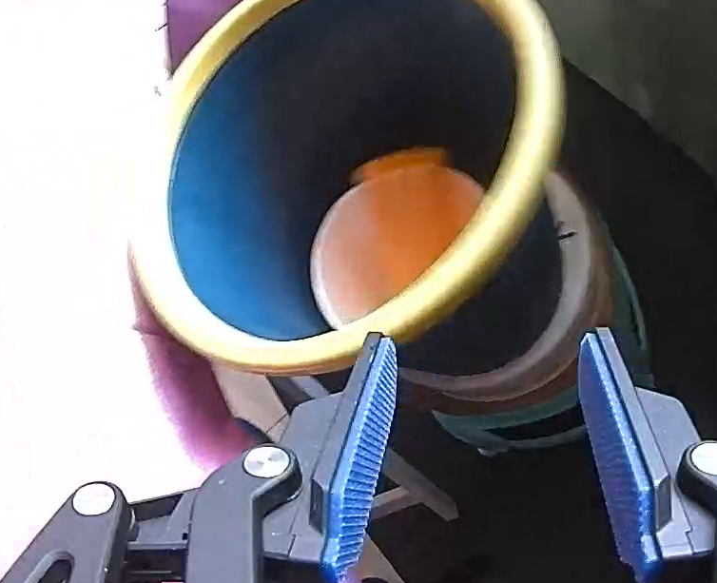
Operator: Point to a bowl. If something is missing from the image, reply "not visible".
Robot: <391, 239>
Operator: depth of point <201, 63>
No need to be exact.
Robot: 0.31 metres
